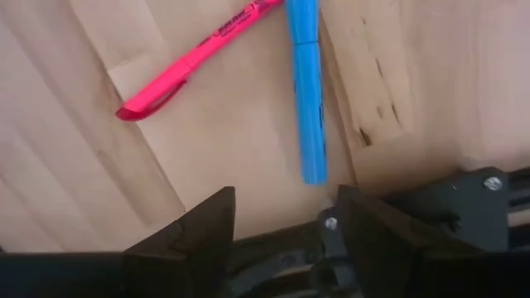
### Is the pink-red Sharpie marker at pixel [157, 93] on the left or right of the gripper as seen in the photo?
Left, I think.

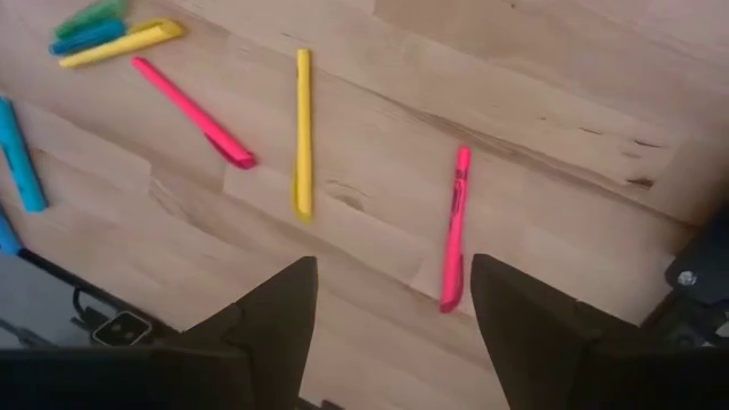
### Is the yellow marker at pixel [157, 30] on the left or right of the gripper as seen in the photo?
Left, I think.

